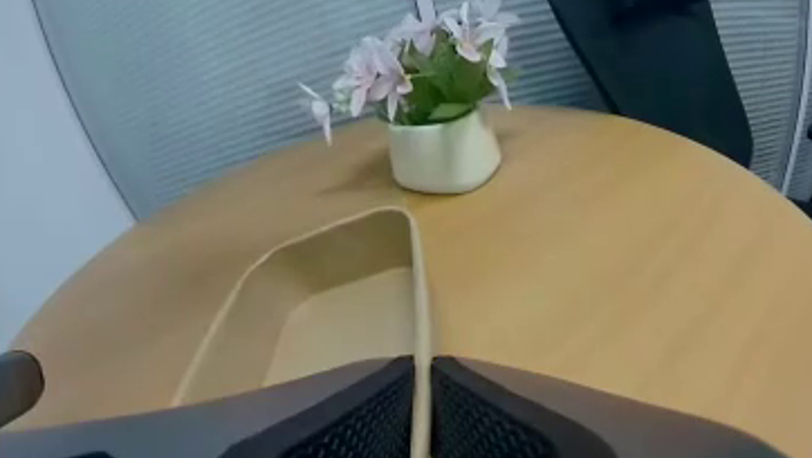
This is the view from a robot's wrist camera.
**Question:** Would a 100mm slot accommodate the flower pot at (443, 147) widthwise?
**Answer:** yes

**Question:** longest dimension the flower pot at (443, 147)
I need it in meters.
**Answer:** about 0.118m

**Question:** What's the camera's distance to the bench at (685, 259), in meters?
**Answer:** about 0.198m

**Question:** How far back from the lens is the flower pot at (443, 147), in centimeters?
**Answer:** about 33.0cm

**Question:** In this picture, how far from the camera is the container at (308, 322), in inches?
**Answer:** about 6.8in

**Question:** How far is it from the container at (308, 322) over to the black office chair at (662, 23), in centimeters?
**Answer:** about 68.1cm

